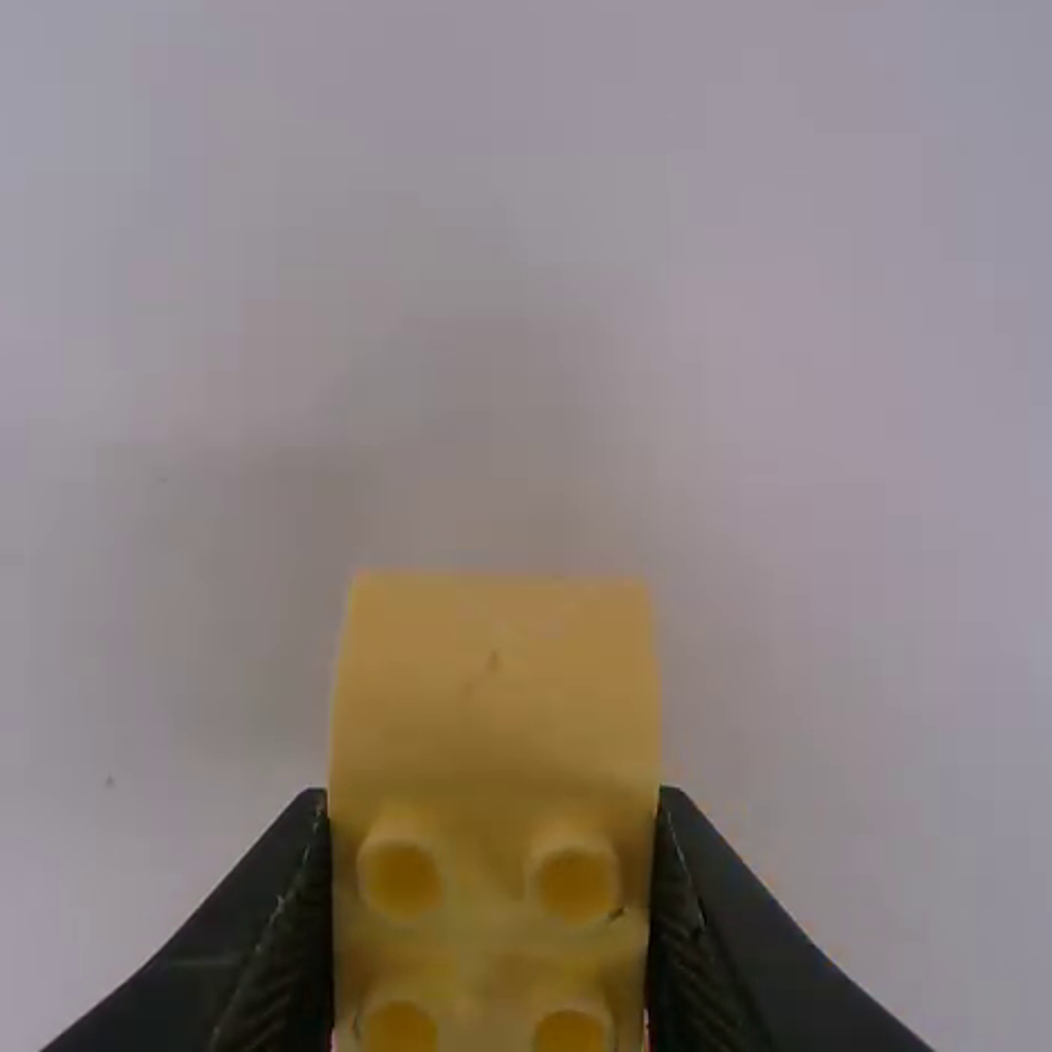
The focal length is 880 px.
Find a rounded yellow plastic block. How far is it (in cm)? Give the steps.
Position in the image: (496, 698)
Endpoints: (330, 813), (653, 813)
Apparent size = 653 - 330 = 323 px
Actual size ≈ 3.0 cm
Distance from the camera = focal length * actual size / apparent size = 880 * 3.0 / 323 = 8.2 cm
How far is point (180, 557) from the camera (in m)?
0.140
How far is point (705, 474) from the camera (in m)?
0.135
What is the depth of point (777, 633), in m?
0.138
